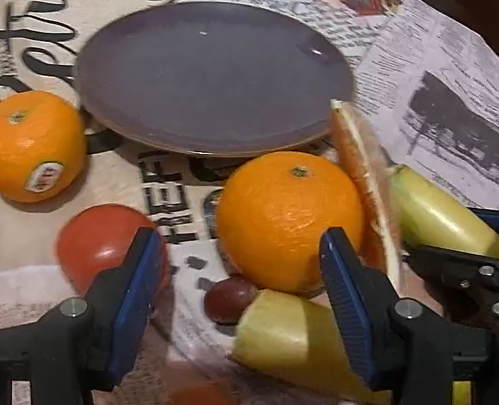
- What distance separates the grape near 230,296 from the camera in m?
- Estimated at 0.157 m.
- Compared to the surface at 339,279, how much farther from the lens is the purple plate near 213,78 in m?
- 0.157 m.
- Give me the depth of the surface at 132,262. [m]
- 0.100 m.
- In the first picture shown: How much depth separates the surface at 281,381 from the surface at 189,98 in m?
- Around 0.087 m deeper.
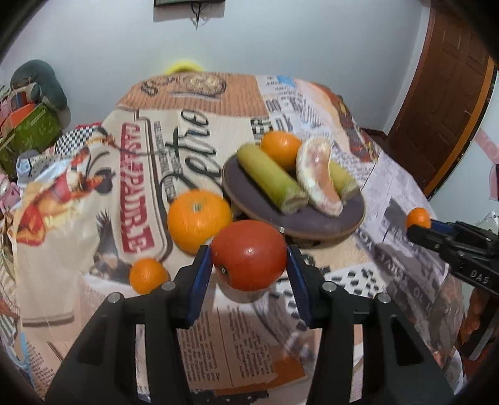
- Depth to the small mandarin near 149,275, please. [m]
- Roughly 0.136 m from the viewpoint.
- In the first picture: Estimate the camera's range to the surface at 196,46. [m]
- I'd say 0.274 m.
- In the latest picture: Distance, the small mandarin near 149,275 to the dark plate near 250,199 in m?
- The distance is about 0.132 m.
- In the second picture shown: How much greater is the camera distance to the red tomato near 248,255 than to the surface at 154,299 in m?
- Close to 0.040 m.
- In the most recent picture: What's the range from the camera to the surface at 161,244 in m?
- Roughly 0.181 m from the viewpoint.
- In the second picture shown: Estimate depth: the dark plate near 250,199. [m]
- Around 0.213 m.
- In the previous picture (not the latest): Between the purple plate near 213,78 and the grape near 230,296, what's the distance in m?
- Approximately 0.163 m.
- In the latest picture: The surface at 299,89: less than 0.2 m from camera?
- no
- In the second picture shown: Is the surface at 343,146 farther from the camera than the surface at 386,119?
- no
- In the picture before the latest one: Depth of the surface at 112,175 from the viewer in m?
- The surface at 112,175 sits about 0.200 m away.
